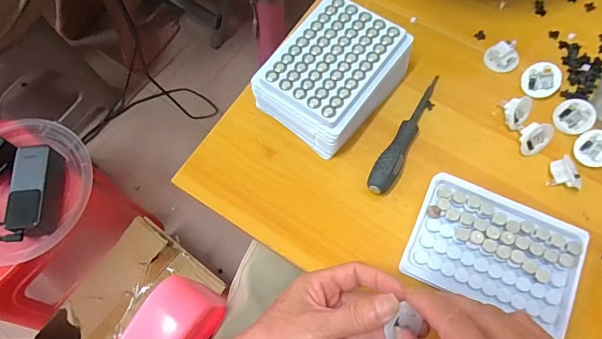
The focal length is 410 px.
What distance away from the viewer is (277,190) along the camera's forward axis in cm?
38.4

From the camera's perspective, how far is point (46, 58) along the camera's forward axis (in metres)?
0.70

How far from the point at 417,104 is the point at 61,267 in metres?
0.58

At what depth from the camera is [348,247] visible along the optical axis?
1.209ft

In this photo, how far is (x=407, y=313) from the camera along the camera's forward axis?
30.0 centimetres

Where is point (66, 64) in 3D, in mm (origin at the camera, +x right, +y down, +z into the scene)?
(-439, -196, 738)

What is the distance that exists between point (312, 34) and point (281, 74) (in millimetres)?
50

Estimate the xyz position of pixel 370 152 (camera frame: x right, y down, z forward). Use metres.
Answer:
(0.065, -0.016, 0.395)

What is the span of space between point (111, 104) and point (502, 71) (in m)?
0.77

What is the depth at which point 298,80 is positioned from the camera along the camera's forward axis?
36.3cm

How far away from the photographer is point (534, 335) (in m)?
0.26

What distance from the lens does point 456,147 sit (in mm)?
401

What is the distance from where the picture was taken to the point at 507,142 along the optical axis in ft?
1.32

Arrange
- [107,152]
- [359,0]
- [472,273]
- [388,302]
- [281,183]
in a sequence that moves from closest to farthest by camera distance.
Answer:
[388,302], [472,273], [281,183], [359,0], [107,152]

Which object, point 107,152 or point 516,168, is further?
point 107,152

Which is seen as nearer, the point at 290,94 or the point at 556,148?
the point at 290,94

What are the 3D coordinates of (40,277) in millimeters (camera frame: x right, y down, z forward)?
(-415, 172, 617)

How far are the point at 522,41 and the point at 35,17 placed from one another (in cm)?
67.5

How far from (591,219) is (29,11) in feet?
2.49

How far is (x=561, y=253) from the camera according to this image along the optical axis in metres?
0.35

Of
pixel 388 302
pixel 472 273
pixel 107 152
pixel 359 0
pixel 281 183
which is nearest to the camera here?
pixel 388 302

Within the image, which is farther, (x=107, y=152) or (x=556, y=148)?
(x=107, y=152)

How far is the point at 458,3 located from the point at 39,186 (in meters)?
0.58
